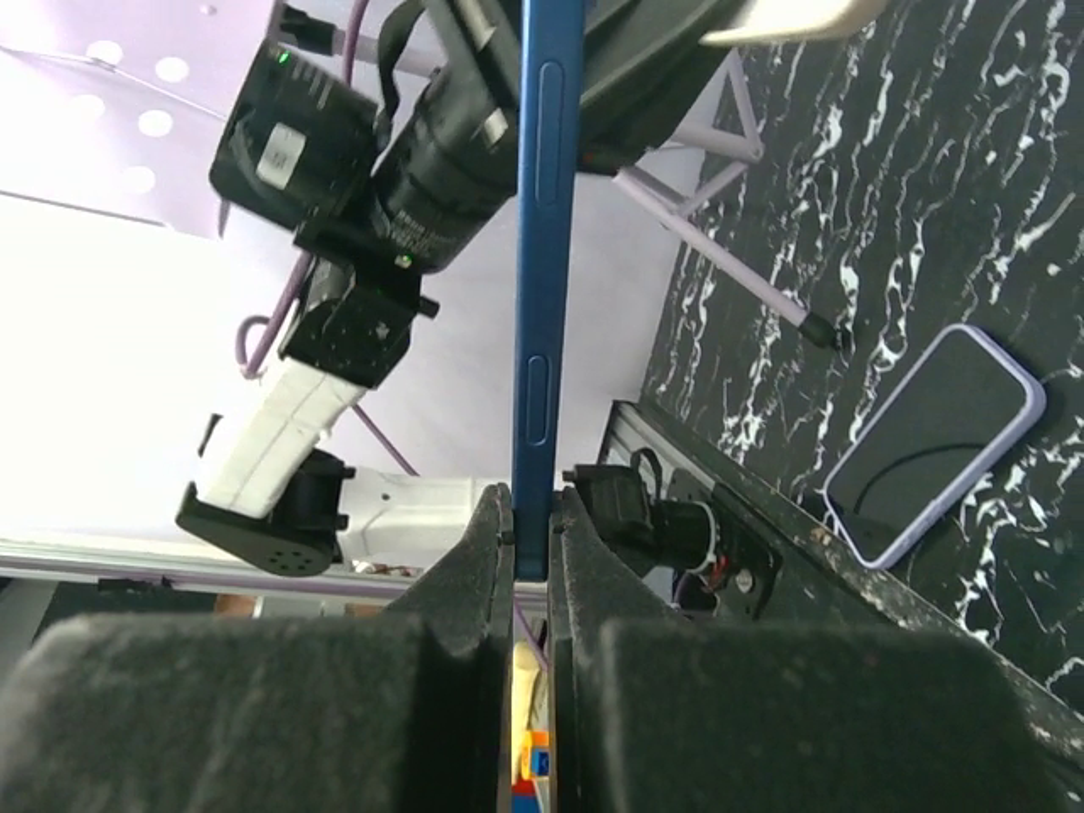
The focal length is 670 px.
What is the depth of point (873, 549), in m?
0.42
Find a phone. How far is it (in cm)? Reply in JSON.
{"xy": [966, 405], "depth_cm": 37.4}
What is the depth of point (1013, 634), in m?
0.33
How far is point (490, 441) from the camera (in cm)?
87.4
